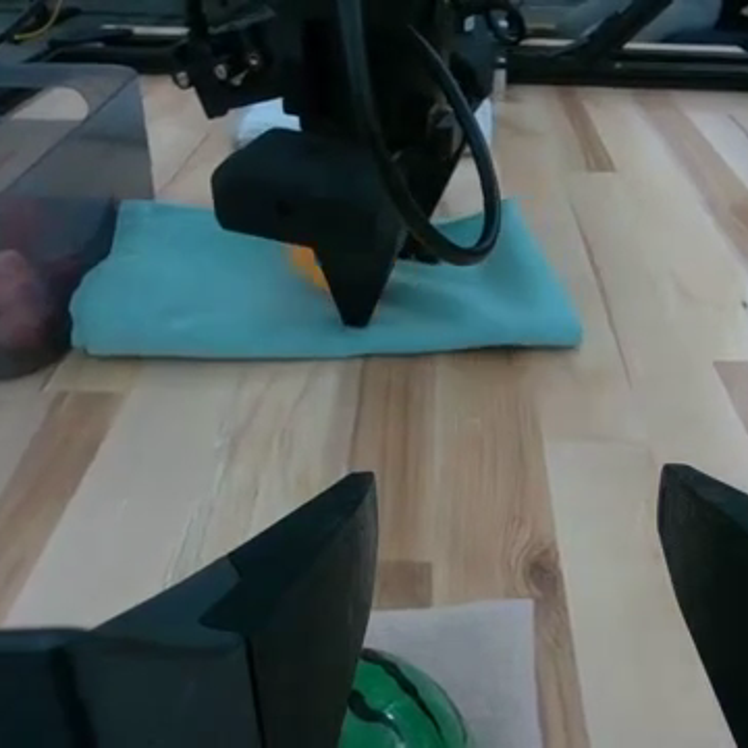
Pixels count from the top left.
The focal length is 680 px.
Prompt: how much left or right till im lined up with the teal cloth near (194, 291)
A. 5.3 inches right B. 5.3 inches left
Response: B.

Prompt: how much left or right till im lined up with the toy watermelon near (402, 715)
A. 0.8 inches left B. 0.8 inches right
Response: A.

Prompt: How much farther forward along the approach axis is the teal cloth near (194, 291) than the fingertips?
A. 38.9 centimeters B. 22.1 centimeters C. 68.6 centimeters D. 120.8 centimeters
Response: B.

